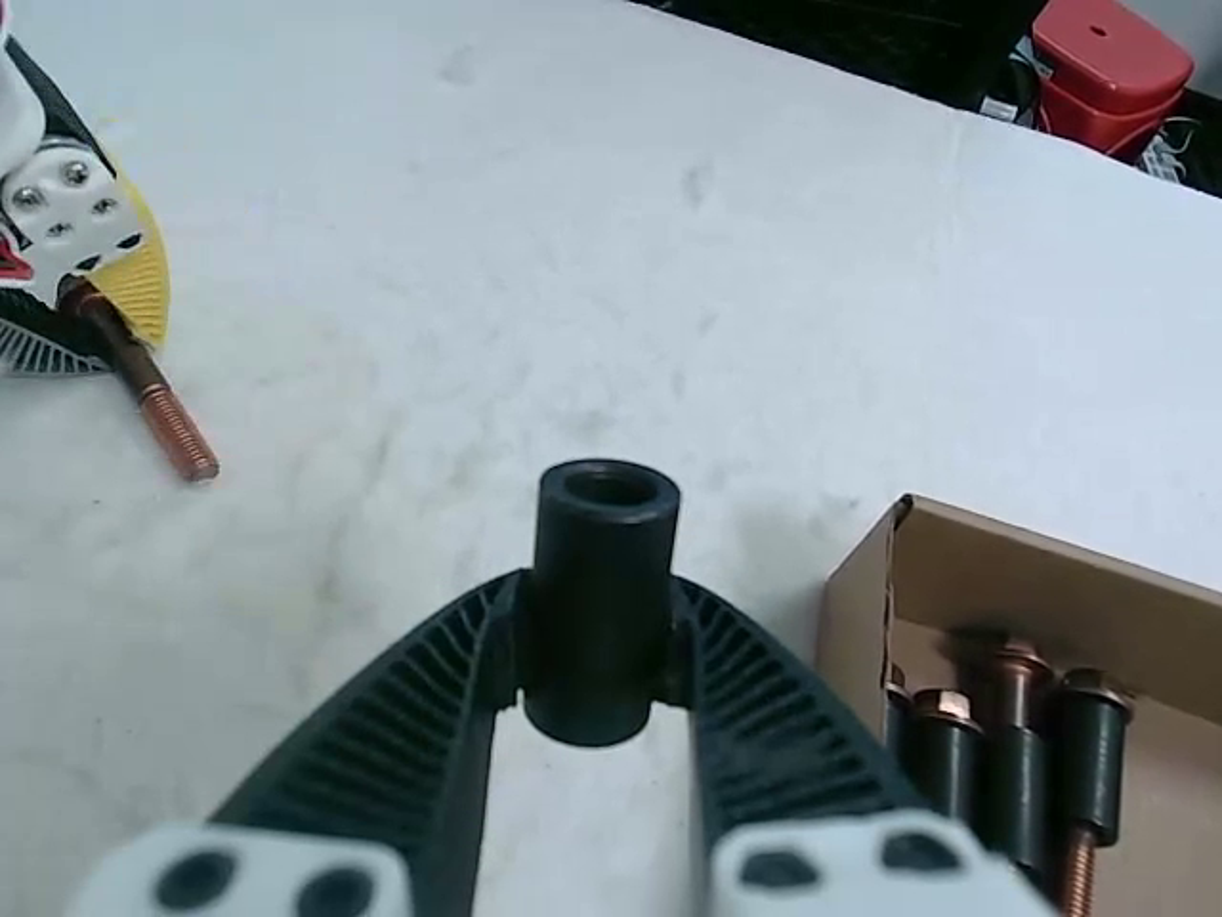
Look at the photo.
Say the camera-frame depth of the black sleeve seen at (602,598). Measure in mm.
121 mm, roughly.
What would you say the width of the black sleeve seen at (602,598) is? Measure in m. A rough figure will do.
0.02 m, roughly.
